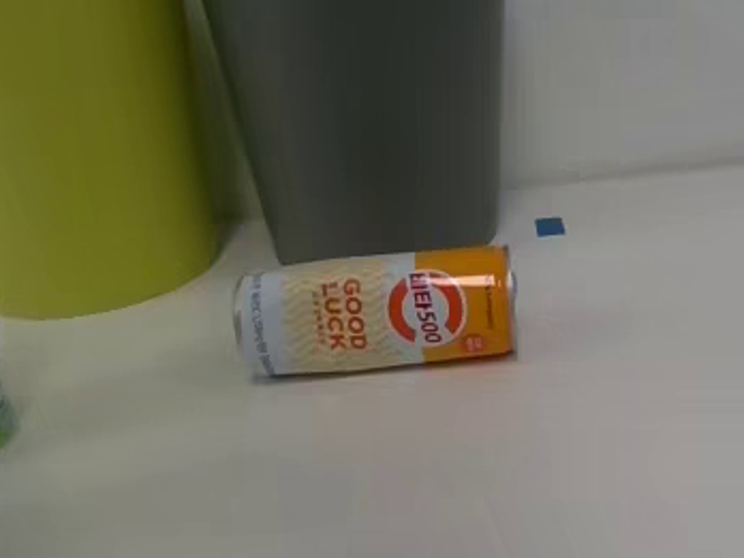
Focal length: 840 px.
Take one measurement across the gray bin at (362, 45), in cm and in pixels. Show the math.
Real size ≈ 16.6 cm
Edges: (226, 70), (500, 42)
Apparent size = sqrt((500 - 226)^2 + (70 - 42)^2) = 275 px
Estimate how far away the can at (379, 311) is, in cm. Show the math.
Real size ≈ 13.0 cm
Edges: (235, 324), (512, 300)
Apparent size = sqrt((512 - 235)^2 + (324 - 300)^2) = 278 px
Depth = focal length * real size / apparent size = 840 * 13.0 / 278 = 39.3 cm
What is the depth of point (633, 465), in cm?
32.5
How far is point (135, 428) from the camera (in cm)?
39.2
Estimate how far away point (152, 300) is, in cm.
54.2
